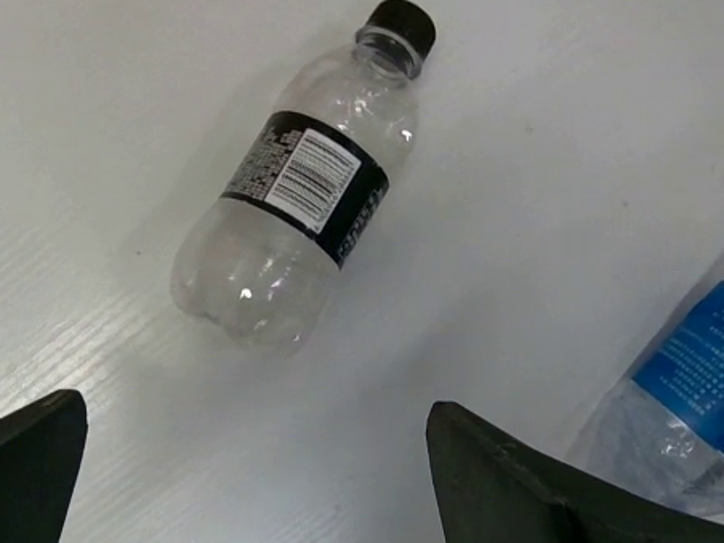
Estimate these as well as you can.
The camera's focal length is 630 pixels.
Query: How far is the fingertip position from the bottle at <258, 263>, in cm?
Result: 9.4 cm.
